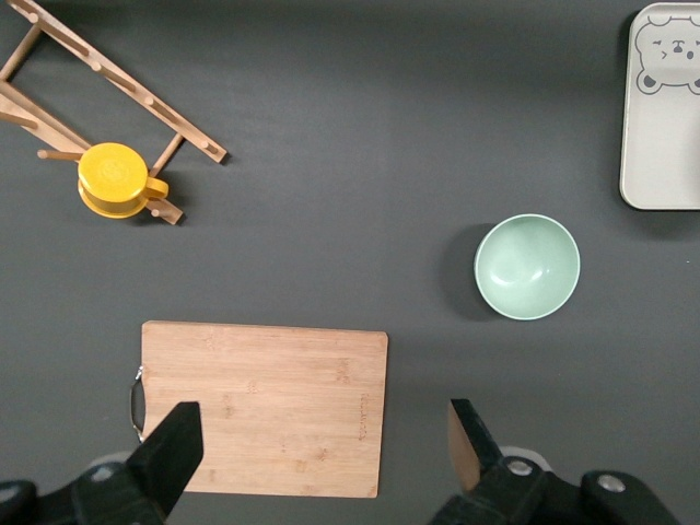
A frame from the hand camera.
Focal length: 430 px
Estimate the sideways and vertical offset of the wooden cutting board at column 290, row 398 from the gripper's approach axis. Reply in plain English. You'd move 7.7 cm to the left and 15.5 cm down.
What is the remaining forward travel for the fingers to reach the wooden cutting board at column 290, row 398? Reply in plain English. Something like 40.7 cm.
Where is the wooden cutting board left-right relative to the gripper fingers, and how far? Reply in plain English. Looks like 7.7 cm to the left.
